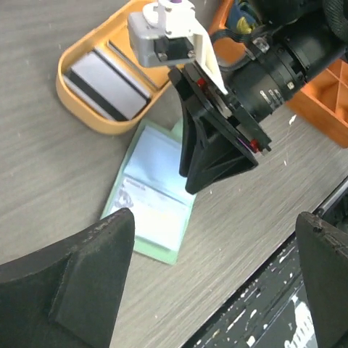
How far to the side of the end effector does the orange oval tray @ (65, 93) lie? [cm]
15.8 centimeters left
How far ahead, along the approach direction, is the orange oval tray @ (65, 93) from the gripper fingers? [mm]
~194 millimeters
